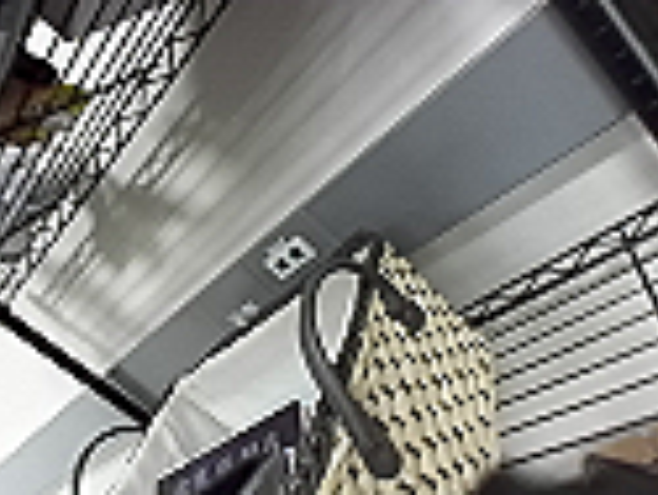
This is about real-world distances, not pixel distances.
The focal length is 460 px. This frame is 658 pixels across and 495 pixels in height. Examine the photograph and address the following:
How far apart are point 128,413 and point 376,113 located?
680 millimetres

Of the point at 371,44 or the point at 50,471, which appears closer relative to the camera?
the point at 371,44

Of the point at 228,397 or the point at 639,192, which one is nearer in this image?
the point at 639,192

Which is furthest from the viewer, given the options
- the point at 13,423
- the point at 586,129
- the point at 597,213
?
the point at 13,423

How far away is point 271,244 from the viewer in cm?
57.0

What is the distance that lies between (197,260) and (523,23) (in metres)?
0.51

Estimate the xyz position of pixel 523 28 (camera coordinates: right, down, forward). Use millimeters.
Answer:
(159, -179, 369)

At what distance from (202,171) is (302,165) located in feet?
0.45

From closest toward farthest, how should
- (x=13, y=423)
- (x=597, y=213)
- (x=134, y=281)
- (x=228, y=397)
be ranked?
(x=597, y=213)
(x=228, y=397)
(x=134, y=281)
(x=13, y=423)

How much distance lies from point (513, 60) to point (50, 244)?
653mm

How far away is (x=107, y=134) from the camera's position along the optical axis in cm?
54.5

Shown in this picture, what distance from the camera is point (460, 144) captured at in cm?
44.0

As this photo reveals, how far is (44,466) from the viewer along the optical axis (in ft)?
3.72

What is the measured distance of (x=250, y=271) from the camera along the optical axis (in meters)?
0.60

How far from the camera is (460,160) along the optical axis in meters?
0.45

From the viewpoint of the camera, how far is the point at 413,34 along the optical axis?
0.44m

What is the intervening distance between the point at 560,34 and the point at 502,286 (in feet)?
0.87

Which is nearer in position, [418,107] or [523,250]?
[418,107]

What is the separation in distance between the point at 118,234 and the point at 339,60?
0.43 m

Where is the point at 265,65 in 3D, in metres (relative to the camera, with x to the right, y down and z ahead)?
(-0.067, -0.195, 0.499)

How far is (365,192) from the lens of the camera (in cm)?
49.7

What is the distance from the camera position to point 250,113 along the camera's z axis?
1.753ft

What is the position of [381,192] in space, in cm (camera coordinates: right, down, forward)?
(5.7, -5.9, 49.2)
